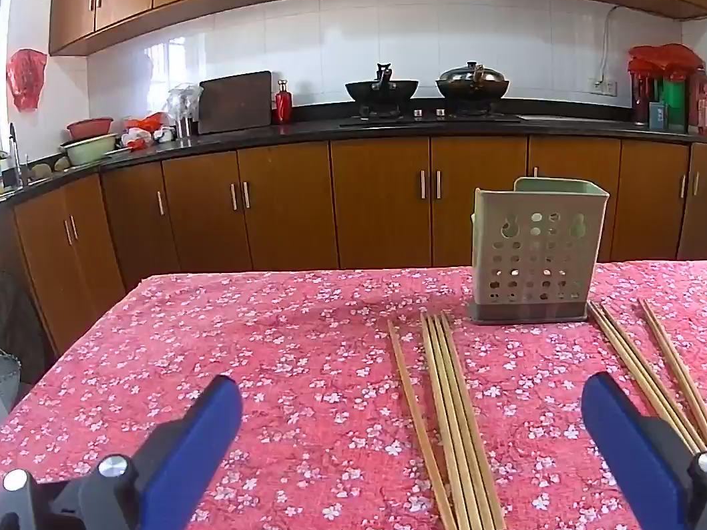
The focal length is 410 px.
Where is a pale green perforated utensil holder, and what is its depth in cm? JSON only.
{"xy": [537, 257], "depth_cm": 38.2}
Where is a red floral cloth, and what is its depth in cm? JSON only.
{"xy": [284, 364], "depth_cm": 34.9}
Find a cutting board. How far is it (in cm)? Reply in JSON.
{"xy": [235, 101], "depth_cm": 179.4}
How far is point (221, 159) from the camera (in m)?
1.429
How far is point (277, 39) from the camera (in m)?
1.754
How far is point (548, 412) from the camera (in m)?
0.283
